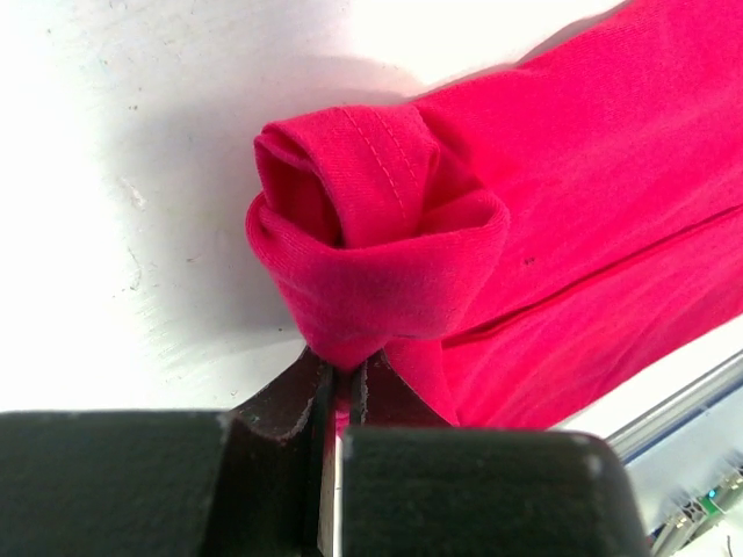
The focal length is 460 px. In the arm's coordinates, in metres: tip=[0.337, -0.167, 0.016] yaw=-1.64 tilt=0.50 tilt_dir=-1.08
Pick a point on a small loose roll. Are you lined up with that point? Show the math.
Small loose roll: pixel (372, 232)
Going straight down, the gripper lands at: (345, 324)
Offset right in the image ≈ -0.002 m
Offset up in the image ≈ 0.048 m
Image right, in the arm's axes = (cos(yaw), sin(yaw)) = (cos(-1.64), sin(-1.64)) = (-0.069, -0.998)
Image up, in the arm's axes = (-sin(yaw), cos(yaw)) = (0.998, -0.069)
Move = offset right * image right + offset up * image up = -0.002 * (-0.069, -0.998) + 0.048 * (0.998, -0.069) = (0.048, -0.001) m
Target = tip + move = (0.337, -0.167) + (0.048, -0.001) = (0.385, -0.168) m
Length of the move = sqrt(0.048^2 + (-0.001)^2) = 0.048 m
Lined up (within 0.02 m)? 0.048 >= 0.02, so no
